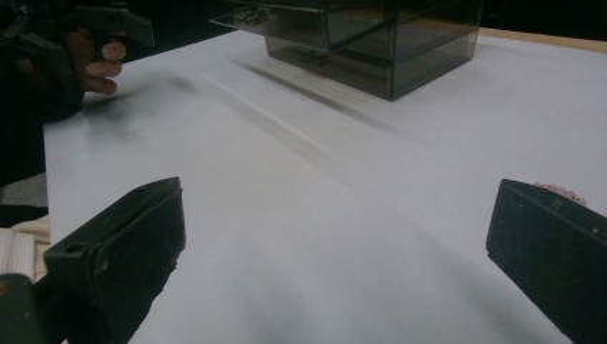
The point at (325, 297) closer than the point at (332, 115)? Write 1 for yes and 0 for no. 1
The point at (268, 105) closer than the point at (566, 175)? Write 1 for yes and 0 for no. 0
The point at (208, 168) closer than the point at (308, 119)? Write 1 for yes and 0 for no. 1
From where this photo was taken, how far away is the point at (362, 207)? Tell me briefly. About 0.197 meters.
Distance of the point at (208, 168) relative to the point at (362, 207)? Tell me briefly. Roughly 0.129 meters.
